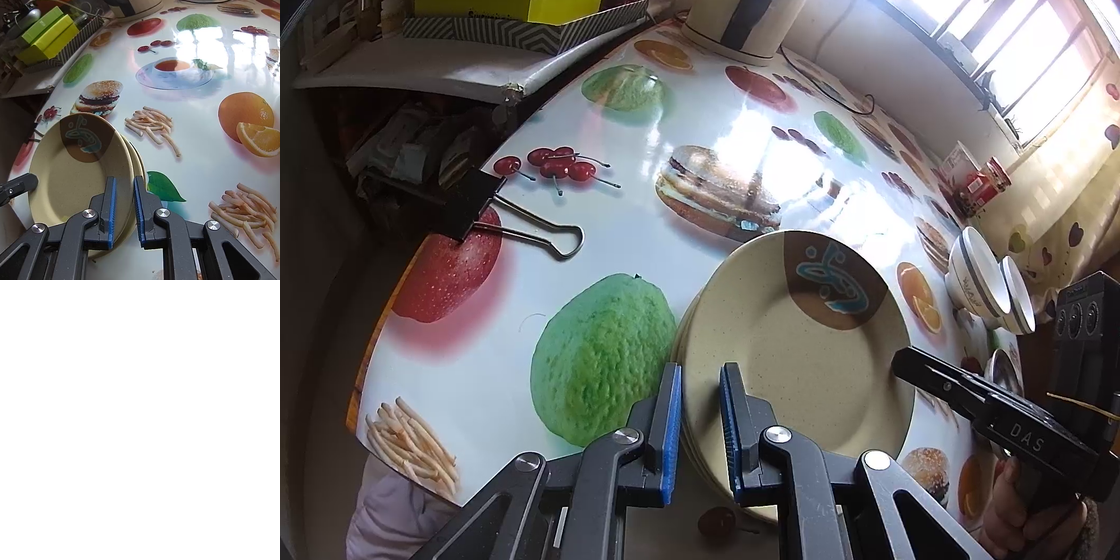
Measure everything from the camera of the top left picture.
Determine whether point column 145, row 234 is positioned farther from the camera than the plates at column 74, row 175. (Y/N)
N

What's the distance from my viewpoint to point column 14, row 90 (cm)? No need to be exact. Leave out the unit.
54

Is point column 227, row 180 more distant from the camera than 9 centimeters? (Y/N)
Y

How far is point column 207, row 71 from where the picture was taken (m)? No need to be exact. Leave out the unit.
0.19

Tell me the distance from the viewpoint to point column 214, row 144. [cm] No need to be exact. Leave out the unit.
15

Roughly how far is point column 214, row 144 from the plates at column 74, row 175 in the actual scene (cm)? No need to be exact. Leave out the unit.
14

